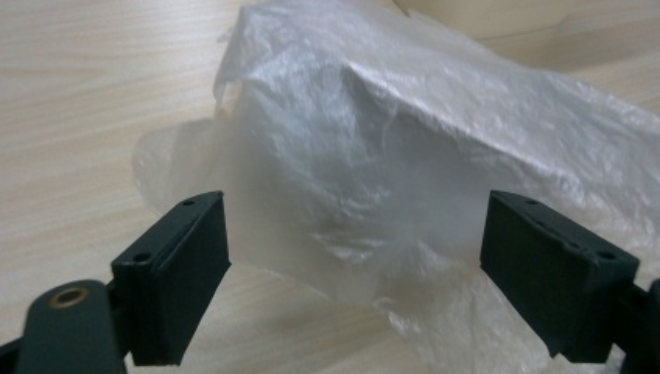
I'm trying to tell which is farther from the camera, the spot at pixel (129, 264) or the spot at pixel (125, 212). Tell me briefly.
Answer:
Farther: the spot at pixel (125, 212)
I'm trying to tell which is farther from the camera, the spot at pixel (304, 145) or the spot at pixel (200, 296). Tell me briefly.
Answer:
Farther: the spot at pixel (304, 145)
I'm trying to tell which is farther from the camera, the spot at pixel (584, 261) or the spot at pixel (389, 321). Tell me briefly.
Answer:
Farther: the spot at pixel (389, 321)
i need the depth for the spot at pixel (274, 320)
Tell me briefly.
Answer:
Depth: 5.3 inches.
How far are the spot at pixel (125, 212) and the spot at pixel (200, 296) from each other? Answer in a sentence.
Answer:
It's about 3.9 inches.
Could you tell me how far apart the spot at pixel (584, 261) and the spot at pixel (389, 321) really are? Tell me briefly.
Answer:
roughly 3.5 inches
